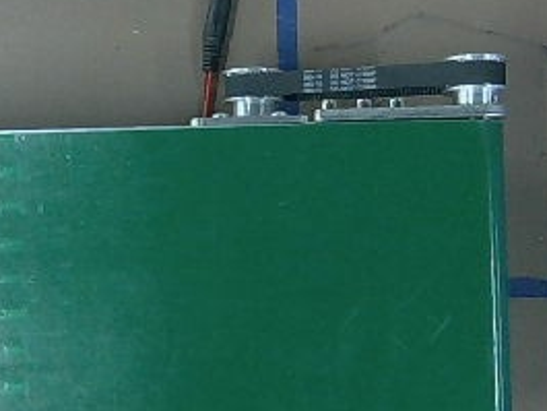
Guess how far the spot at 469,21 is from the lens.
~18.4 inches
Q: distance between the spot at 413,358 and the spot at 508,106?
~5.7 inches
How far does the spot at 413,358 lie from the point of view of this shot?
~15.6 inches
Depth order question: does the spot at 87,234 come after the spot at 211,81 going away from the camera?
no
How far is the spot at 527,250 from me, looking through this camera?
~18.3 inches
